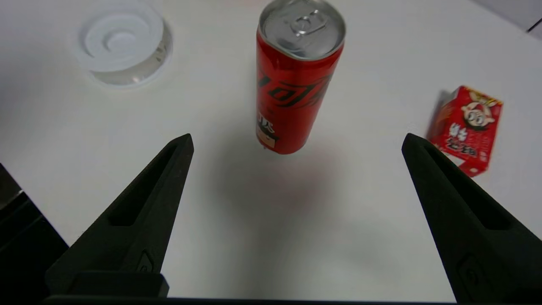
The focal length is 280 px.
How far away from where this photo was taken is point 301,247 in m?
0.261

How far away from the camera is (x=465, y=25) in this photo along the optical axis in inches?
14.91

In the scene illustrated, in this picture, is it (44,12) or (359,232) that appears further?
(44,12)

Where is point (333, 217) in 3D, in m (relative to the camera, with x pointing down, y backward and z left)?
(0.063, -0.273, -0.060)

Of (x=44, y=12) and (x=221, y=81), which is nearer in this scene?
(x=221, y=81)

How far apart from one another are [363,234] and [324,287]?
0.208ft

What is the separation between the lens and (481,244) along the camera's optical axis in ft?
0.228

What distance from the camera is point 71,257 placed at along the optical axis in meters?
0.064

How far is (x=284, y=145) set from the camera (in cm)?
27.0

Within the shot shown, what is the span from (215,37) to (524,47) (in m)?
0.413

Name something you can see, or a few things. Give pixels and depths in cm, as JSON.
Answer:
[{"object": "can", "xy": [296, 80], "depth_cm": 17.3}]

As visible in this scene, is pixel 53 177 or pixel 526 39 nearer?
pixel 53 177

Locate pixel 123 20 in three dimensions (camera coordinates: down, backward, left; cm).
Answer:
(-15.7, -31.9, 17.5)

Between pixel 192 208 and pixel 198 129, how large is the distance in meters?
0.085

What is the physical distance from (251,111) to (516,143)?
1.005ft

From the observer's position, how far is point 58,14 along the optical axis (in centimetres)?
35.9

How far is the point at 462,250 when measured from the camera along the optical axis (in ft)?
0.253

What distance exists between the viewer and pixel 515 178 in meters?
0.296
